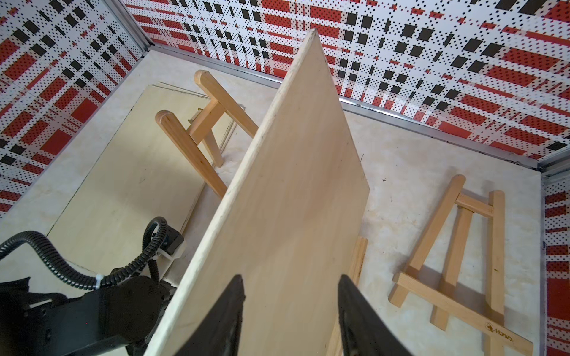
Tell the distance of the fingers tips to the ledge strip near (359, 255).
29.7 centimeters.

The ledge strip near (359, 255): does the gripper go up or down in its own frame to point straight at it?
Down.

